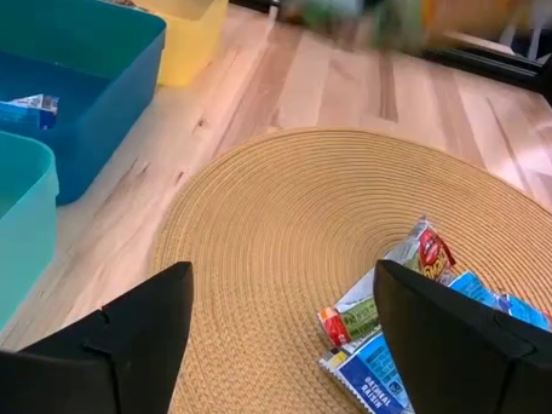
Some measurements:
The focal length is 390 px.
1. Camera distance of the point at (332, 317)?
approximately 21.3 cm
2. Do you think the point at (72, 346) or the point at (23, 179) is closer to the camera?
the point at (72, 346)
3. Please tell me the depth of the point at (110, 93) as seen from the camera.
approximately 24.5 cm
